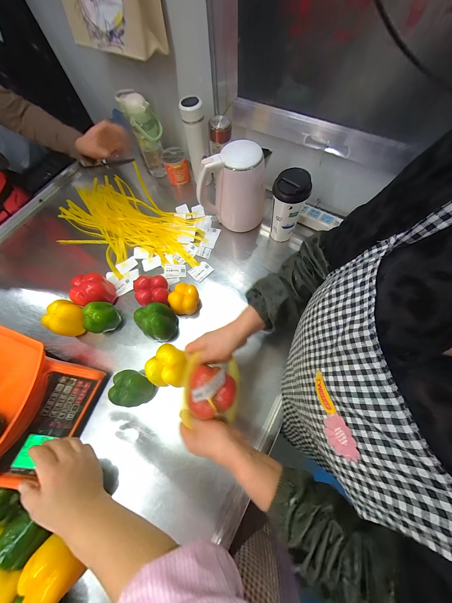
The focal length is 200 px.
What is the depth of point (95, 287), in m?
0.500
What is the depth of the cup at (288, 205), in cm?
54.7
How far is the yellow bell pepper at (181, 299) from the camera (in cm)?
52.5
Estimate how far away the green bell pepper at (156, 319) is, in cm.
49.5
